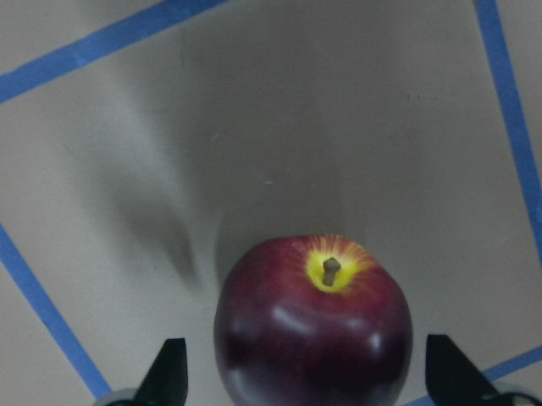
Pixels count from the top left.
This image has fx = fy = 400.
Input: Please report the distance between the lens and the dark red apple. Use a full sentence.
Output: In camera coordinates, the dark red apple has a depth of 15.0 cm.
